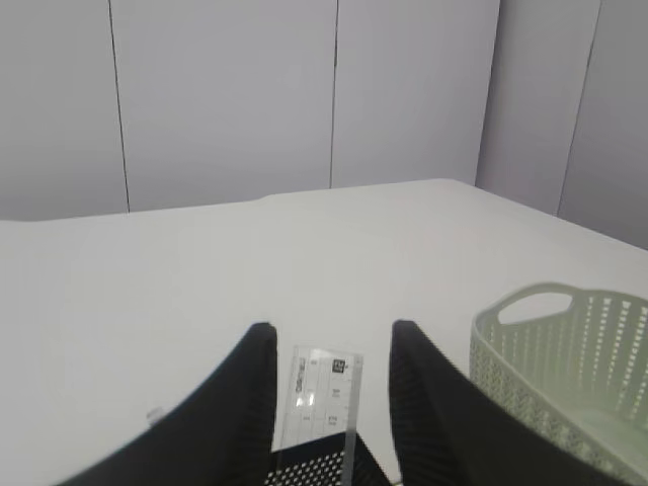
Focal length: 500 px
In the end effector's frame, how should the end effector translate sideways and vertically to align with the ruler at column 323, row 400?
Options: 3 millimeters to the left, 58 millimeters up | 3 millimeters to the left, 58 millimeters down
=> 3 millimeters to the left, 58 millimeters down
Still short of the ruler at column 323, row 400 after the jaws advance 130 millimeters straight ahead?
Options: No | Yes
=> No
